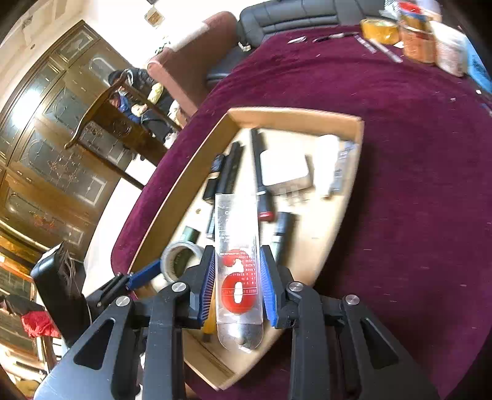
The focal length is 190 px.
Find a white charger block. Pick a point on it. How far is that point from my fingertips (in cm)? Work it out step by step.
Where the fingertips would meet: pixel (237, 254), depth ~ 12.9 cm
White charger block: pixel (284, 170), depth ~ 18.7 cm
Ahead = object depth - fingertip depth = 18.7 - 12.9 = 5.8 cm
Right of the fingertips ~ 4.8 cm
Down from the fingertips ~ -6.9 cm
Total distance = sqrt(ahead**2 + right**2 + down**2) = sqrt(5.8**2 + 4.8**2 + (-6.9)**2) = 10.2 cm
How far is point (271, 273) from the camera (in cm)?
9.5
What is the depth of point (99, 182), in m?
2.32
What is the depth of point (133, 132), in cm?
75.0
